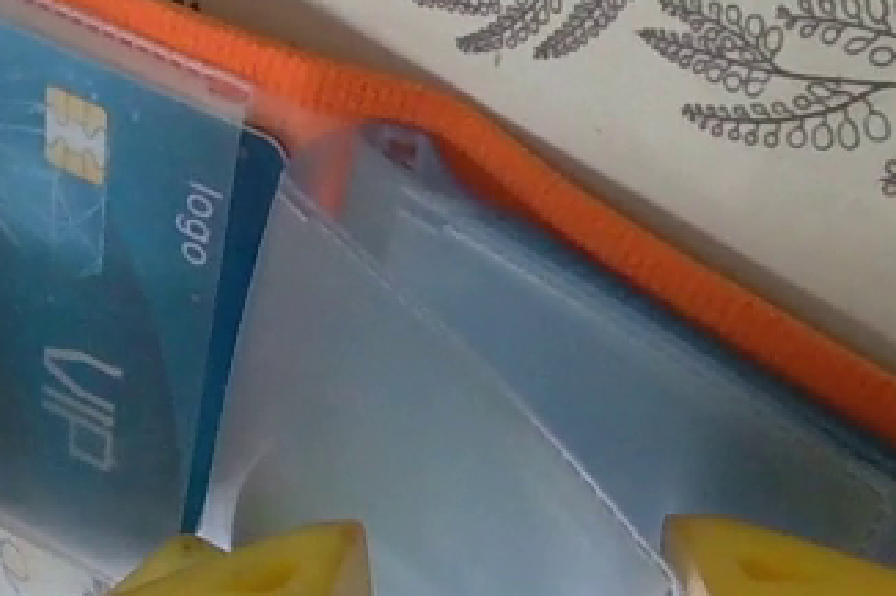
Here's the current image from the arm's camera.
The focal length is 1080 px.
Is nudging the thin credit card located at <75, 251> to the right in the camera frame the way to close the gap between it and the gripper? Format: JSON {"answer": "yes"}
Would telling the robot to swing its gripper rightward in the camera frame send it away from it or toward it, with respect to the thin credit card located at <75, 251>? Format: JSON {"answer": "away from it"}
